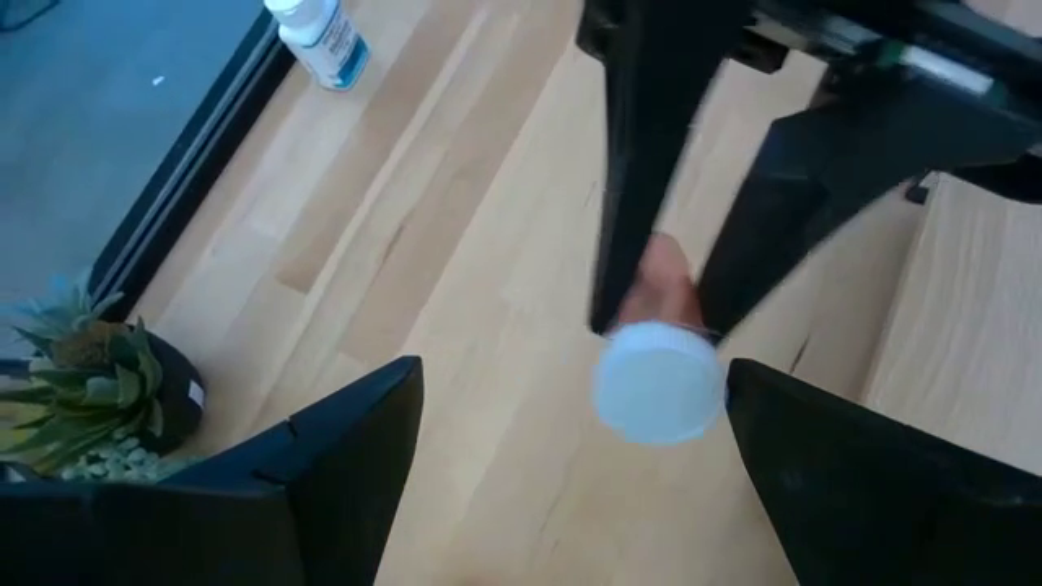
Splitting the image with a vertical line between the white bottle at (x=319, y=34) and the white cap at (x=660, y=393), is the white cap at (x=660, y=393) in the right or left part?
Right
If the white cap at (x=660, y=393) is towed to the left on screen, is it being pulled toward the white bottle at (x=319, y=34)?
Yes
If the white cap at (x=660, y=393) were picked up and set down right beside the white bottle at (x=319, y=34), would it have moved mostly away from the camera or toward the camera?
Away from the camera
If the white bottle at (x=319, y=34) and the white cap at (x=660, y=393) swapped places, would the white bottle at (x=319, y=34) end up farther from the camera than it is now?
No
